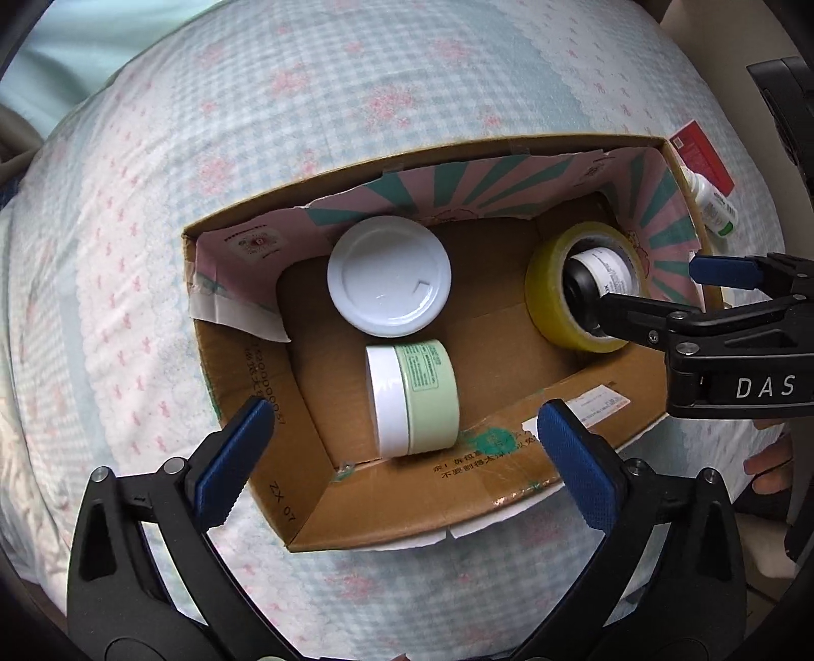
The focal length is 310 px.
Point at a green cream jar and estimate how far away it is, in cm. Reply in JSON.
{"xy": [411, 380], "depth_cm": 15.3}
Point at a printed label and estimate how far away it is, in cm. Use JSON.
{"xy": [600, 402], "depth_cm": 16.1}
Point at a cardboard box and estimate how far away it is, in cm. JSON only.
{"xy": [323, 487], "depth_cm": 17.2}
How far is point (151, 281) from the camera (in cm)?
21.1
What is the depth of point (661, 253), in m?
0.181
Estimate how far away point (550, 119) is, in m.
0.232
